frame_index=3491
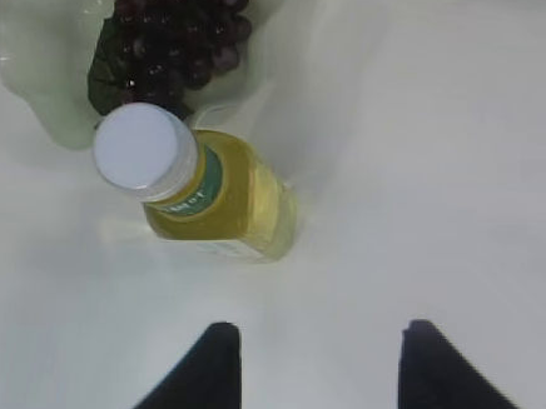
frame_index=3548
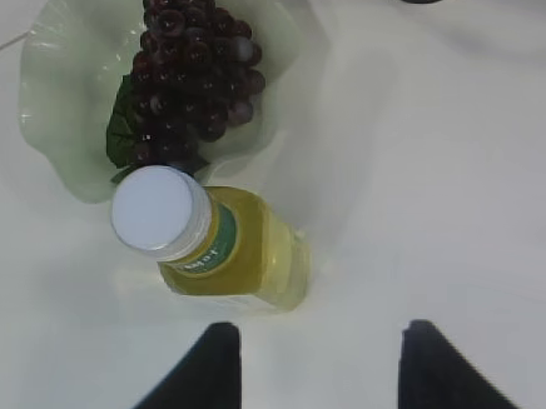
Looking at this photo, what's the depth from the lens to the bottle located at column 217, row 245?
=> ~29.8 centimetres
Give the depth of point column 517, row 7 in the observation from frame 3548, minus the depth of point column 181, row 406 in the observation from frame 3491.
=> 37.8 centimetres
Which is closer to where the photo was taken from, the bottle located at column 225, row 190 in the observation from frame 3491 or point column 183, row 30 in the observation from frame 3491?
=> The bottle located at column 225, row 190 in the observation from frame 3491
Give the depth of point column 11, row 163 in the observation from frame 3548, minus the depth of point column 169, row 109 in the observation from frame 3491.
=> 8.3 centimetres
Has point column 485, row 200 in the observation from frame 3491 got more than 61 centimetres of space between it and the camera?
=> No
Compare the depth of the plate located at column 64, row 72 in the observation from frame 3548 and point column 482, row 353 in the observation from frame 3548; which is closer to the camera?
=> Point column 482, row 353 in the observation from frame 3548
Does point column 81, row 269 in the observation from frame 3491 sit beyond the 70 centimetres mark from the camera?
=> No
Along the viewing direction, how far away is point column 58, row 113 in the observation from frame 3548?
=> ~49.2 centimetres
